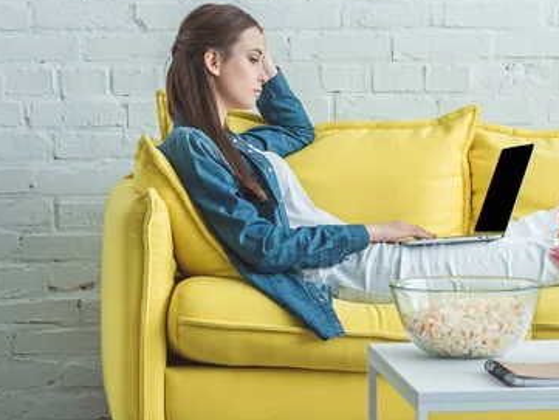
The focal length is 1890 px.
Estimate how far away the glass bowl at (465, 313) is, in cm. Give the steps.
Opposite edges: (393, 296), (539, 296)
Physical size ~ 25.4 cm
Apparent size = 539 - 393 = 146 px
Depth = focal length * physical size / apparent size = 1890 * 25.4 / 146 = 328.8 cm
